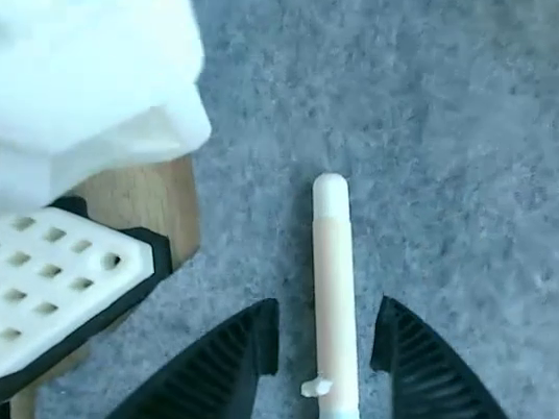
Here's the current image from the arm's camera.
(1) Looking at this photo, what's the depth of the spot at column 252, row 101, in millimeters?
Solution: 161 millimeters or so.
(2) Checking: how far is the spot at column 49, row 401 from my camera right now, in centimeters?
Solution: Estimated at 14.2 centimeters.
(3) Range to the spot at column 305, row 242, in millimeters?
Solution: Close to 154 millimeters.
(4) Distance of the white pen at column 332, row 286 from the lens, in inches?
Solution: The camera is 5.6 inches from the white pen at column 332, row 286.
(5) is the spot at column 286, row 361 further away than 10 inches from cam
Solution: no
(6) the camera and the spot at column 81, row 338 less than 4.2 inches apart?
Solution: no
